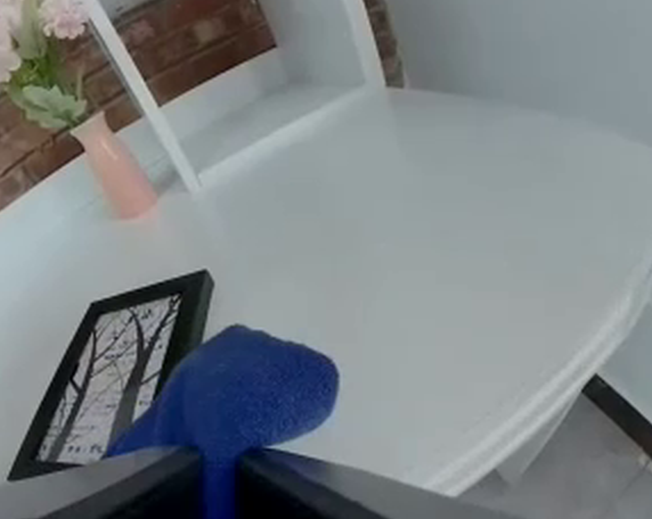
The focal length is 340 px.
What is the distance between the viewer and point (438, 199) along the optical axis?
25.8 centimetres

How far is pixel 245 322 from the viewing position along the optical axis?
0.208 meters

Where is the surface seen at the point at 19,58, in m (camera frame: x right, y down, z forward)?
(-0.237, -0.177, 0.189)

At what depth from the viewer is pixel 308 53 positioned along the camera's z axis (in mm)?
497

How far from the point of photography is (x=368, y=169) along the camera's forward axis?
311mm

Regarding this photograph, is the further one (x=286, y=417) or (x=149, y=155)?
(x=149, y=155)

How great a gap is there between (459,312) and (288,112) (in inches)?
14.62

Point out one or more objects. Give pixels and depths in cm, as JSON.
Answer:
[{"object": "cloth", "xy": [224, 438], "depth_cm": 9.7}]

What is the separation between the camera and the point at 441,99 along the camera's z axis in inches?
15.36

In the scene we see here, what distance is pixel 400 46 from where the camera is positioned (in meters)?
0.789

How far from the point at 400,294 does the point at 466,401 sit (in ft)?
0.229

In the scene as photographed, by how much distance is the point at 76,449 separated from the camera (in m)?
0.140

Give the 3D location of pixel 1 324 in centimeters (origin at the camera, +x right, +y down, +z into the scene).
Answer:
(-37.2, 7.4, 28.1)

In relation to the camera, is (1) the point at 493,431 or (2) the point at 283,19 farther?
(2) the point at 283,19

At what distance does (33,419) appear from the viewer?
15.8 centimetres

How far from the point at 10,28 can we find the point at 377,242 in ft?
1.127

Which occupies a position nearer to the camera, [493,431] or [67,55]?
[493,431]

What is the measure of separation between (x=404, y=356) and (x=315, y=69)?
1.587 feet
